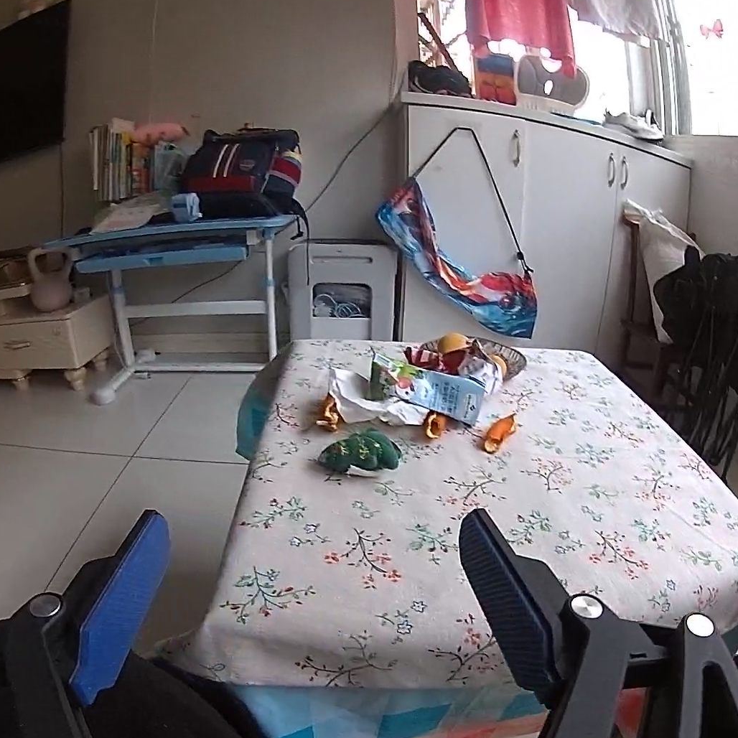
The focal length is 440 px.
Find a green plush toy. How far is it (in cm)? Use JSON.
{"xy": [368, 449], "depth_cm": 37.4}
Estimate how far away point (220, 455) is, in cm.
117.0
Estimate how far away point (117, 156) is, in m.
1.299
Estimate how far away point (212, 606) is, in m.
0.252
